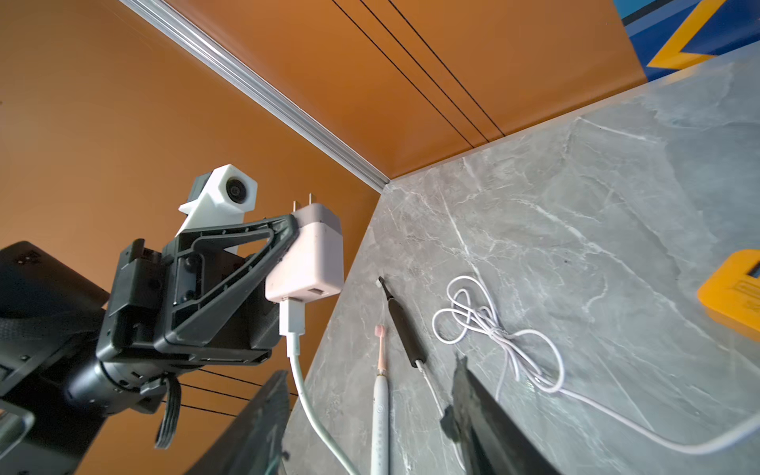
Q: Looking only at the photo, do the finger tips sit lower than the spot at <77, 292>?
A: Yes.
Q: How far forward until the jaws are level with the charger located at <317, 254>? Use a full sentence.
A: Ignoring sideways offset, the charger located at <317, 254> is ahead of the fingertips along the gripper's pointing direction by 5.6cm.
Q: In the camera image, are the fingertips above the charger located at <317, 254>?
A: No.
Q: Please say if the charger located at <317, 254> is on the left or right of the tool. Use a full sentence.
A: From the hand's current position, the charger located at <317, 254> is to the left.
